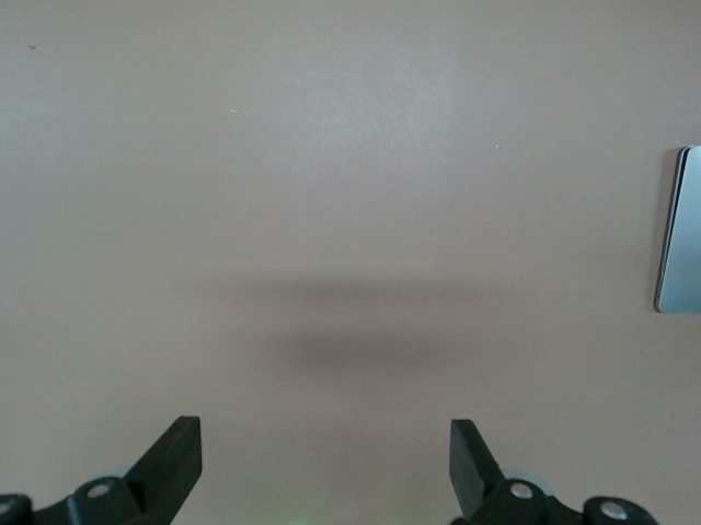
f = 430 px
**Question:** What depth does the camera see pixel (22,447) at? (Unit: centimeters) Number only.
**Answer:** 62.9

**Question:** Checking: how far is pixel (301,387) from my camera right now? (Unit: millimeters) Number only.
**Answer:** 592

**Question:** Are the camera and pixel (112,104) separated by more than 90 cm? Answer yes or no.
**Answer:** No

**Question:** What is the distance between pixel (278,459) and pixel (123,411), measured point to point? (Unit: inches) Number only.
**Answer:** 9.3

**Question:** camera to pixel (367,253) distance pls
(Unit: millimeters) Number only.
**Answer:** 552

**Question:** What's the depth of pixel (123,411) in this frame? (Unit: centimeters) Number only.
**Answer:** 61.1

